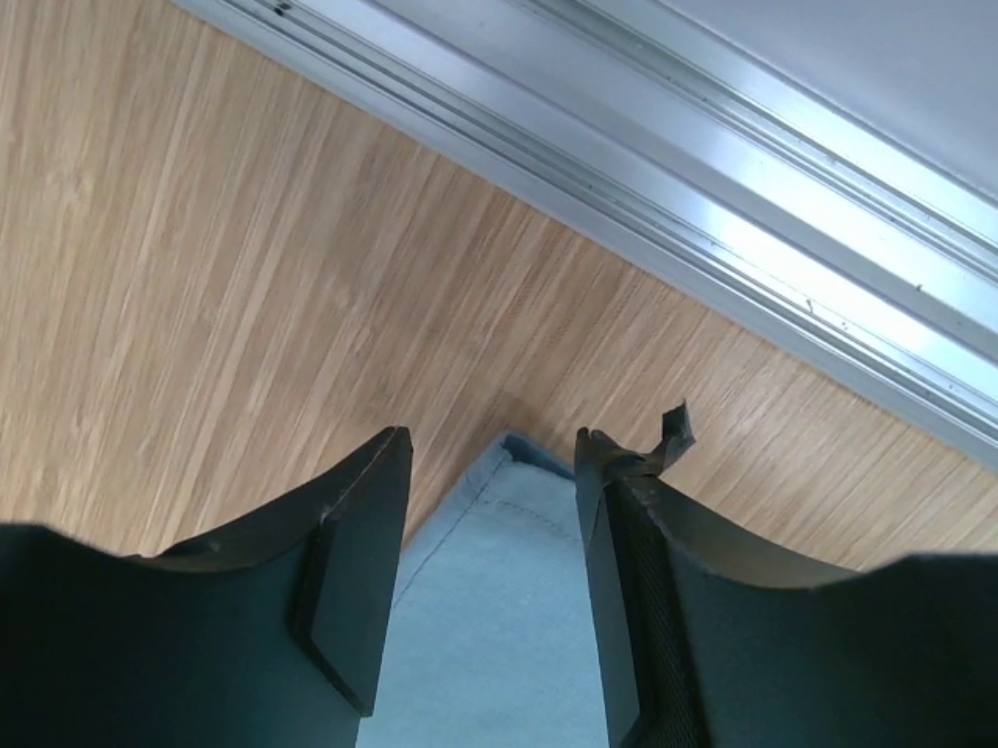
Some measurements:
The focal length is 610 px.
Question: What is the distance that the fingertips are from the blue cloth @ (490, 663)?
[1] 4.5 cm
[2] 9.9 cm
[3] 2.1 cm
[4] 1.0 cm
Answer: 2

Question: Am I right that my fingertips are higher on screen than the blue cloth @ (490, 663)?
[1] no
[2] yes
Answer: 2

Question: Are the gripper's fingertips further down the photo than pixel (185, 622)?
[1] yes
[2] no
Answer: 2

